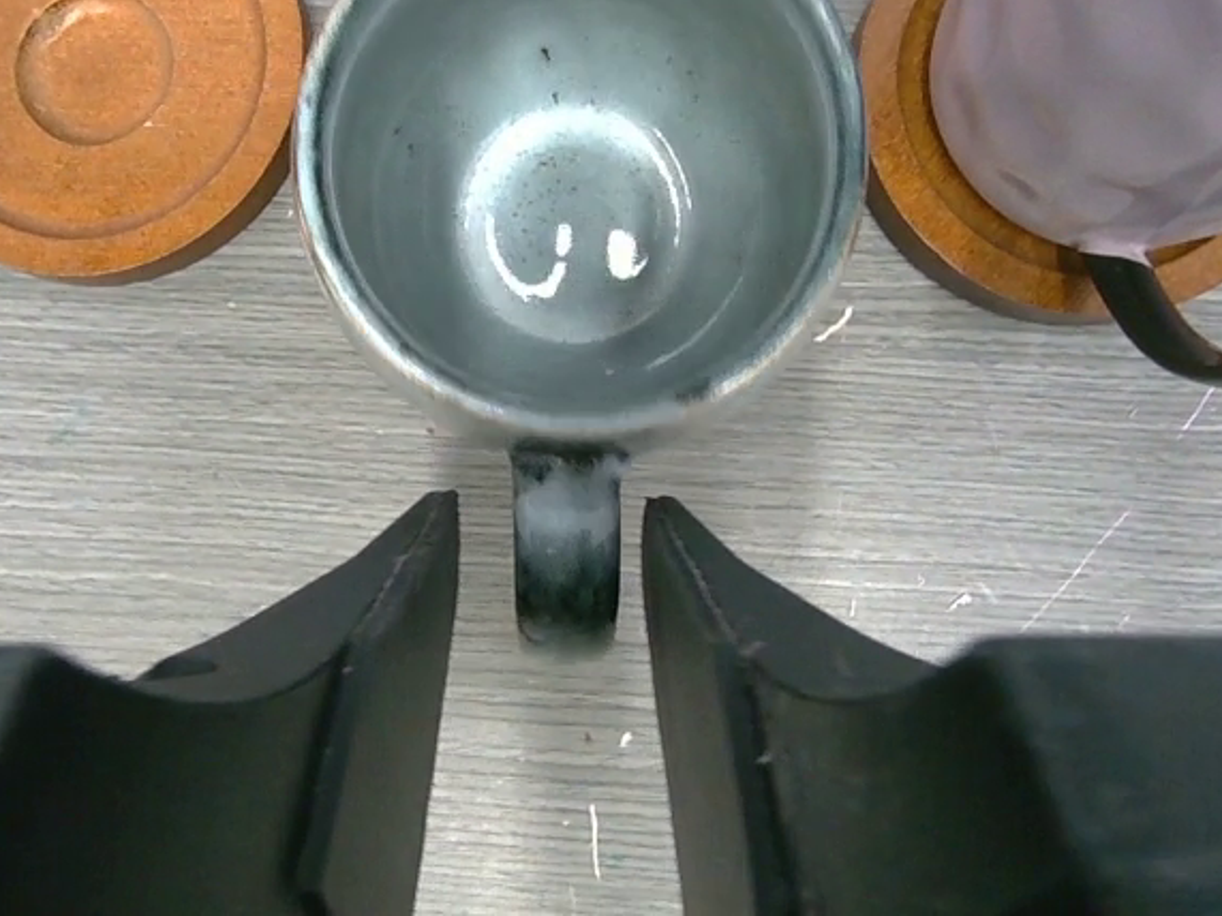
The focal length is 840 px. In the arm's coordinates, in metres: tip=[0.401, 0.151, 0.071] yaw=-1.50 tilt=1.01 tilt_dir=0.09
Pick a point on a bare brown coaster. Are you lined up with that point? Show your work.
Bare brown coaster: at (90, 71)
Spot straight below the gripper: (547, 512)
Error right in the picture ≈ -0.119 m
Error up in the picture ≈ 0.112 m
Picture right, in the arm's axes = (cos(yaw), sin(yaw)) = (cos(-1.50), sin(-1.50)) = (0.071, -0.997)
Picture up, in the arm's axes = (-sin(yaw), cos(yaw)) = (0.997, 0.071)
Move = error right · picture right + error up · picture up = -0.119 · (0.071, -0.997) + 0.112 · (0.997, 0.071) = (0.103, 0.127) m
Target = tip + move = (0.401, 0.151) + (0.103, 0.127) = (0.504, 0.278) m
Distance to move = √(0.103² + 0.127²) = 0.164 m
Lined up (within 0.02 m)? 0.164 ≥ 0.02, so no
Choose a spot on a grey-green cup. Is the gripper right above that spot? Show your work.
Grey-green cup: at (576, 146)
Spot straight below the gripper: (547, 512)
Error right in the picture ≈ 0.005 m
Error up in the picture ≈ 0.062 m
Picture right, in the arm's axes = (cos(yaw), sin(yaw)) = (cos(-1.50), sin(-1.50)) = (0.071, -0.997)
Picture up, in the arm's axes = (-sin(yaw), cos(yaw)) = (0.997, 0.071)
Move = error right · picture right + error up · picture up = 0.005 · (0.071, -0.997) + 0.062 · (0.997, 0.071) = (0.062, -0.001) m
Target = tip + move = (0.401, 0.151) + (0.062, -0.001) = (0.463, 0.150) m
Distance to move = √(0.062² + (-0.001)²) = 0.062 m
Lined up (within 0.02 m)? 0.062 ≥ 0.02, so no
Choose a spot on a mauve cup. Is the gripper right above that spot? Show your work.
Mauve cup: at (1118, 63)
Spot straight below the gripper: (547, 512)
Error right in the picture ≈ 0.093 m
Error up in the picture ≈ 0.072 m
Picture right, in the arm's axes = (cos(yaw), sin(yaw)) = (cos(-1.50), sin(-1.50)) = (0.071, -0.997)
Picture up, in the arm's axes = (-sin(yaw), cos(yaw)) = (0.997, 0.071)
Move = error right · picture right + error up · picture up = 0.093 · (0.071, -0.997) + 0.072 · (0.997, 0.071) = (0.078, -0.088) m
Target = tip + move = (0.401, 0.151) + (0.078, -0.088) = (0.479, 0.063) m
Distance to move = √(0.078² + (-0.088)²) = 0.118 m
Lined up (within 0.02 m)? 0.118 ≥ 0.02, so no
